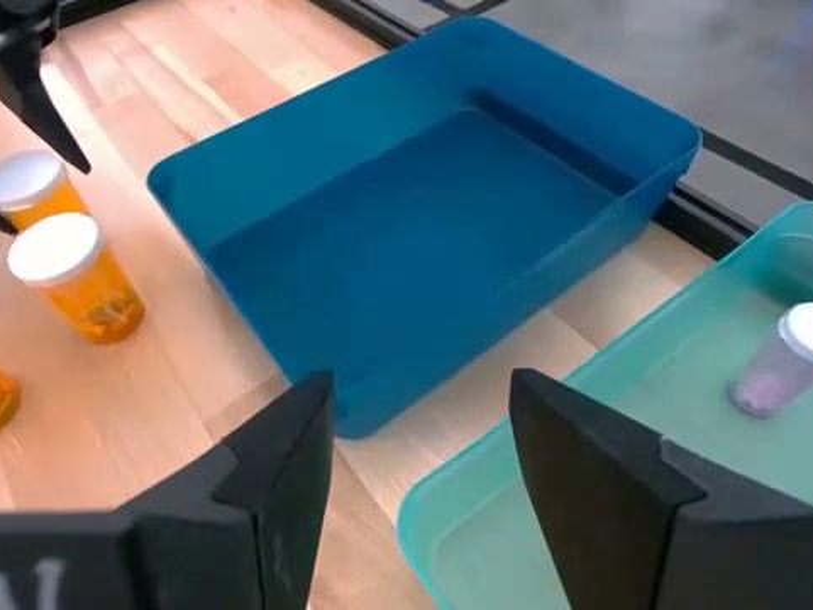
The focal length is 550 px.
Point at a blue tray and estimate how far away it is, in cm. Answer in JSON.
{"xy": [427, 221], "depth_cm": 35.6}
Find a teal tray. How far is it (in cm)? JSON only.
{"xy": [666, 444], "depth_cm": 7.4}
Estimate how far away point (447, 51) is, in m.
0.383
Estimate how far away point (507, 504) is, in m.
0.250
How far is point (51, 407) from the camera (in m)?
0.297
